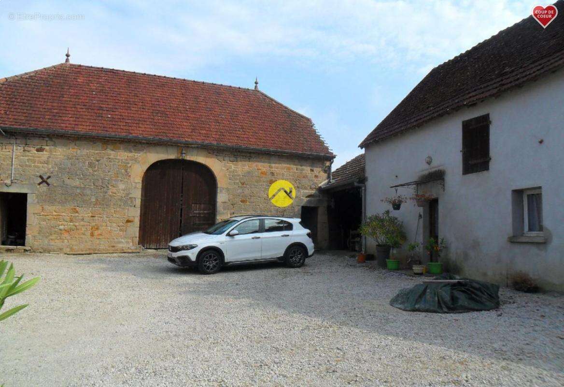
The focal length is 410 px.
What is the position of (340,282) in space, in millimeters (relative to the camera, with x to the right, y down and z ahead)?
(1274, 1935, 8930)

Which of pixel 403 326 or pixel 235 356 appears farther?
pixel 403 326

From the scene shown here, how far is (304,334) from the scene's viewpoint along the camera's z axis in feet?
16.7

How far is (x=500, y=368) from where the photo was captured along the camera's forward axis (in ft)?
12.8

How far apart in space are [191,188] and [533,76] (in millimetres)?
10964

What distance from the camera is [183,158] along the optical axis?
14.6 m

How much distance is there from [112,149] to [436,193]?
10327 millimetres

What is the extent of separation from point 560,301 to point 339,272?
497 cm

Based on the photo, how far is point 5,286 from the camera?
1893 mm

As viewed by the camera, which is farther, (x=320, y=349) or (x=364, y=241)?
(x=364, y=241)

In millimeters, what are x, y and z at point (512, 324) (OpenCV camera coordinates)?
(3048, 1736, 5445)

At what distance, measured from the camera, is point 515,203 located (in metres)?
8.18

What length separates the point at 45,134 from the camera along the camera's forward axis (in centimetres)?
1325

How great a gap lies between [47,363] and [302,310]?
11.4ft

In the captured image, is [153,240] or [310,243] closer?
[310,243]

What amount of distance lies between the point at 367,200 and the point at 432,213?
317 cm

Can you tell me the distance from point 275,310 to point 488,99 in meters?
6.57

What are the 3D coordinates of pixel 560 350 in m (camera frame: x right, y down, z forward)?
(2.98, 1.68, 4.40)

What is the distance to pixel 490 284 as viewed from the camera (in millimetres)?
6926

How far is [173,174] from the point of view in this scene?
1477 cm

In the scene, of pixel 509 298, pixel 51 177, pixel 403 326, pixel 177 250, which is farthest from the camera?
pixel 51 177

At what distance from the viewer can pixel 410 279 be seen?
934 centimetres

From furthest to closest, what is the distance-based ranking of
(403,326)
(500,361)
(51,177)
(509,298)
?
(51,177) → (509,298) → (403,326) → (500,361)
